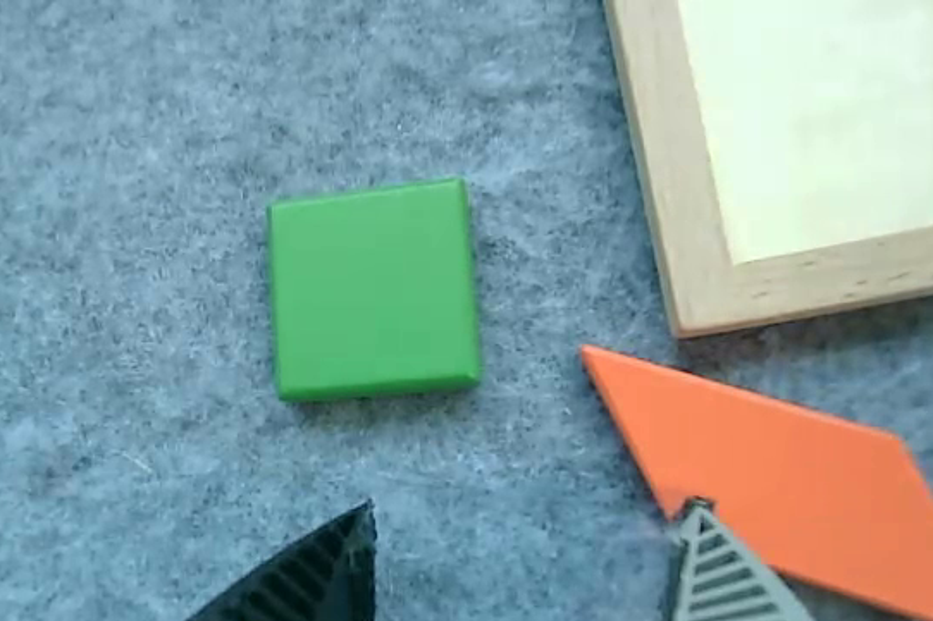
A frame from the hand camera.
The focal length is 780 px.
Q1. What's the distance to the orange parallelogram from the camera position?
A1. 0.117 meters

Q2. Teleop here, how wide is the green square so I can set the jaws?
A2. 0.034 meters

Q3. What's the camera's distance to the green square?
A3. 0.129 meters

